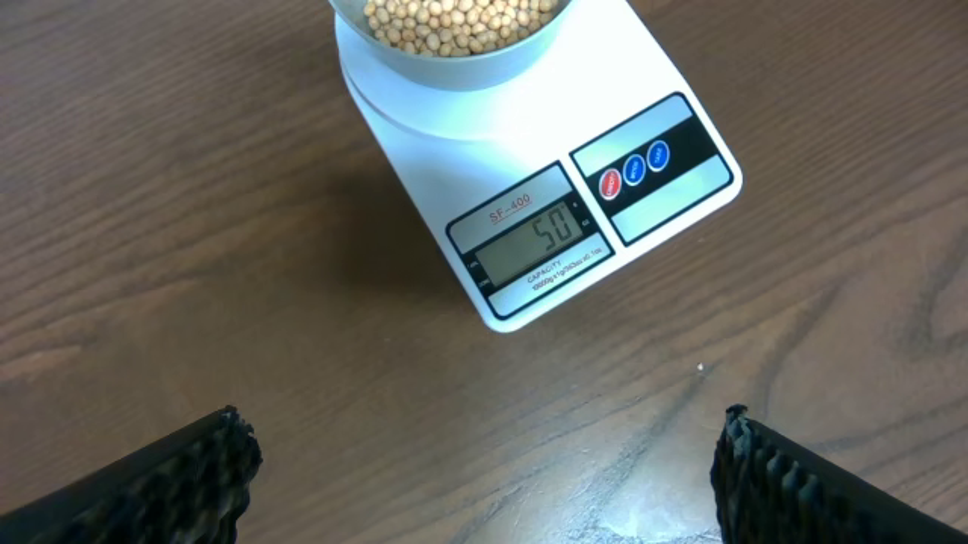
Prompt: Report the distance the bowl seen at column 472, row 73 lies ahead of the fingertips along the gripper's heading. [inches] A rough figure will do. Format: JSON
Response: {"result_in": 6}

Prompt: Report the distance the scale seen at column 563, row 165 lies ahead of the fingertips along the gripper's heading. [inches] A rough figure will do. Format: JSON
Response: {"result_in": 7}

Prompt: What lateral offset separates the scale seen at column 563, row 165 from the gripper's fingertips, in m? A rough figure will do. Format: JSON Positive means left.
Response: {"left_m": -0.04}

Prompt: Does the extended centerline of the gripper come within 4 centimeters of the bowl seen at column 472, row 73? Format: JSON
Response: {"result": false}

